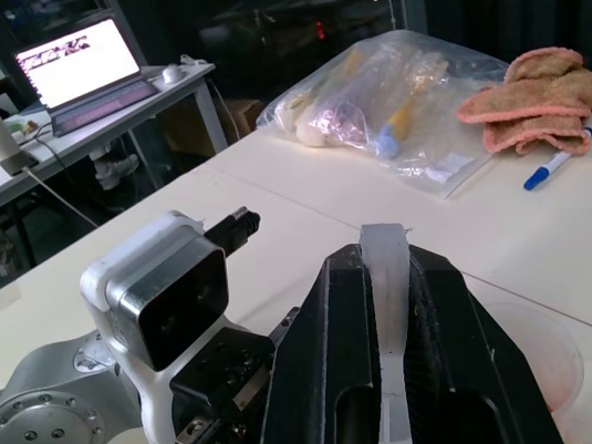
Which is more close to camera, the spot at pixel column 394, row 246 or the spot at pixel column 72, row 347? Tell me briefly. The spot at pixel column 394, row 246 is in front.
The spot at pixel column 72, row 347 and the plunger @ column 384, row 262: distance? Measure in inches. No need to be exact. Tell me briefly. About 8 inches.
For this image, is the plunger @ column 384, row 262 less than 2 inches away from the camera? no
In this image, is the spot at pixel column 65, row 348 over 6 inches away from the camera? yes
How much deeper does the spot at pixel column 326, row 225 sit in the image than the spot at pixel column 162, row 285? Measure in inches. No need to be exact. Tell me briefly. The spot at pixel column 326, row 225 sits 15 inches further back.
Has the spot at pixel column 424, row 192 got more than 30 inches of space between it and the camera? no
